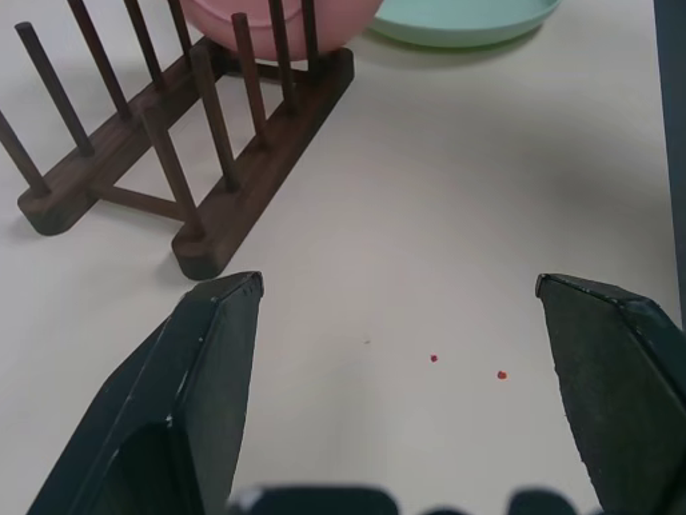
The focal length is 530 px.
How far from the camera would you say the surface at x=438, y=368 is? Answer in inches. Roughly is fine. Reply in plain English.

That's 8 inches.

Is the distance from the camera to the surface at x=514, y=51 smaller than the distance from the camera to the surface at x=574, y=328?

no

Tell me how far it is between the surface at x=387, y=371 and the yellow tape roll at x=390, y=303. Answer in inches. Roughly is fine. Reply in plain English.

I can't answer that: there isn't a yellow tape roll in the photo.

